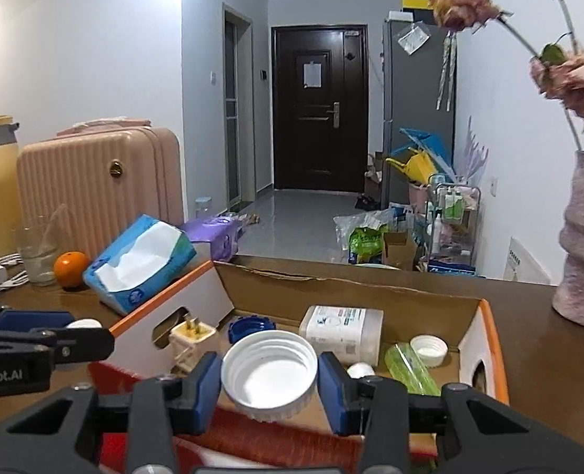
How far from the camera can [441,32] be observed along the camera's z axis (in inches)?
100.01

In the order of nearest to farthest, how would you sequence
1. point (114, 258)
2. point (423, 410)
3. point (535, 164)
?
point (423, 410) → point (114, 258) → point (535, 164)

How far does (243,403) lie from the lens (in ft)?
0.435

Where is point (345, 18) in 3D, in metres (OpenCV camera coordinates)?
(0.669, -2.652, 4.174)

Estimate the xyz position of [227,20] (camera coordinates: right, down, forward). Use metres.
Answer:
(-0.601, -2.154, 3.415)

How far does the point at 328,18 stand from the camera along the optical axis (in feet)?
13.839

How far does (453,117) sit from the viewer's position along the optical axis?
8.900ft

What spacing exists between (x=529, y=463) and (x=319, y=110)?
191.41 inches

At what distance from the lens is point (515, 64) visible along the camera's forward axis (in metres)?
1.324

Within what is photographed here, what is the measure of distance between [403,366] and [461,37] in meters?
2.706

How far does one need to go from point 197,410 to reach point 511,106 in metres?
1.774

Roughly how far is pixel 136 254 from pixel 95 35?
3.076 m

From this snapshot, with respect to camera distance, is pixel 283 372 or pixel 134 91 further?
pixel 134 91

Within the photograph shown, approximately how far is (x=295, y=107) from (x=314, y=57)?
0.696 m

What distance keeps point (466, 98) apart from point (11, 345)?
2.683 meters

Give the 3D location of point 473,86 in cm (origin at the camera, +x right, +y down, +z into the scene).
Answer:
(110.8, -92.8, 208.1)

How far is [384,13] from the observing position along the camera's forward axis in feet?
13.242

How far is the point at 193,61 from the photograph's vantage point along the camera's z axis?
9.133 ft

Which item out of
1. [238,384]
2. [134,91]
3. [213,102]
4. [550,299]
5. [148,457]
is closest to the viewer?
[148,457]

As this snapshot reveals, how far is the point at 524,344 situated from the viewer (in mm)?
414

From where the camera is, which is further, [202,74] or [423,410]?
[202,74]

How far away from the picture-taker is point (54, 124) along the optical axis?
294.6 cm
